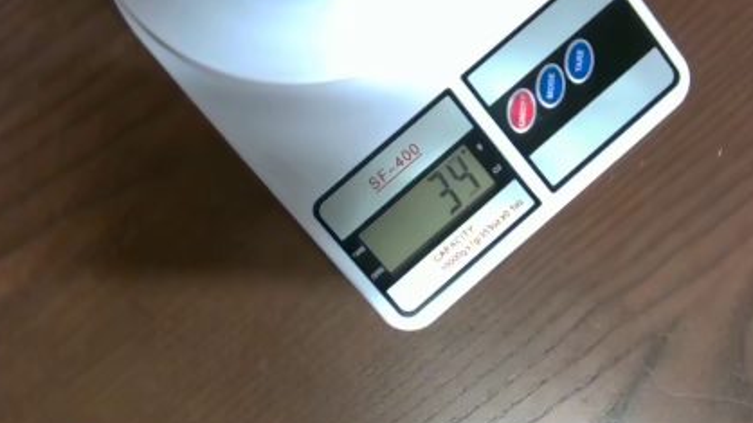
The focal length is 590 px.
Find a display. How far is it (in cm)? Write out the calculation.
Position in the image: (433, 202)
Edges: (374, 253), (480, 163)
Size in pixels = sqrt((480 - 374)^2 + (253 - 163)^2) = 139 px
Physical size: about 5.1 cm
Distance = focal length * physical size / size in pixels = 590 * 5.1 / 139 = 21.6 cm
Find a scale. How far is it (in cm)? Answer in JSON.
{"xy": [429, 89], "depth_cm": 21.3}
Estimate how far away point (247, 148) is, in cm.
21.0
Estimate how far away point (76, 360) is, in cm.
23.1
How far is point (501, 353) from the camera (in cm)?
23.6
